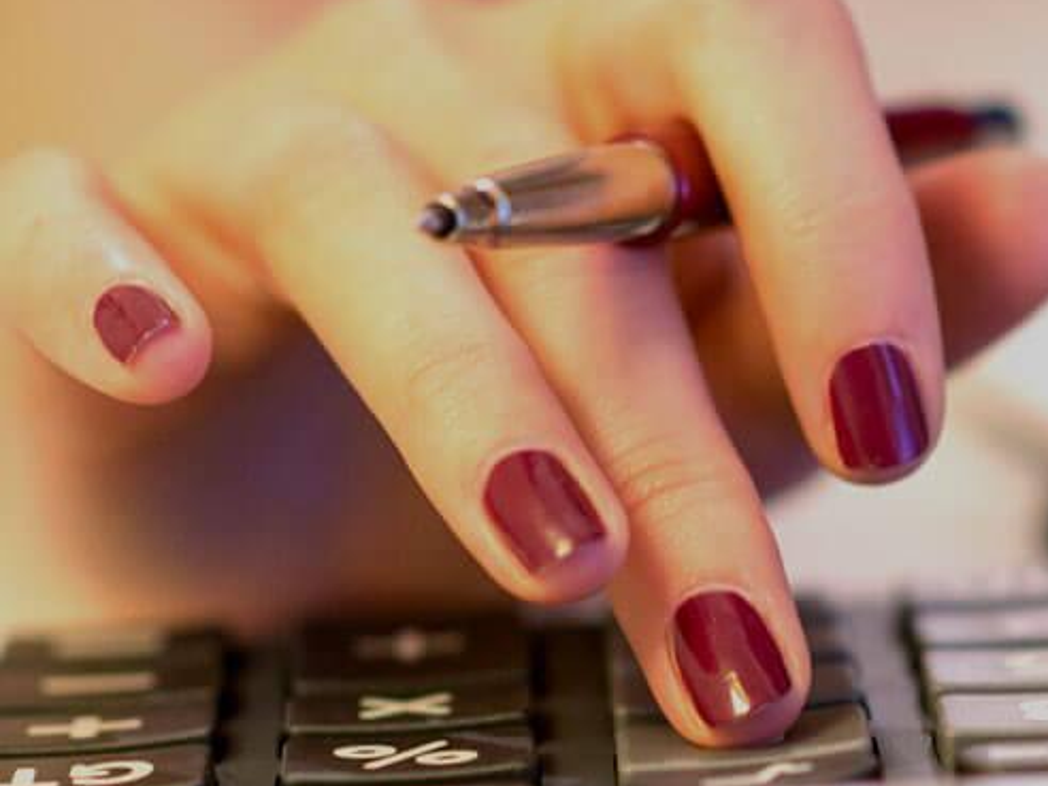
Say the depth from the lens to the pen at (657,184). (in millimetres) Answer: 319 mm
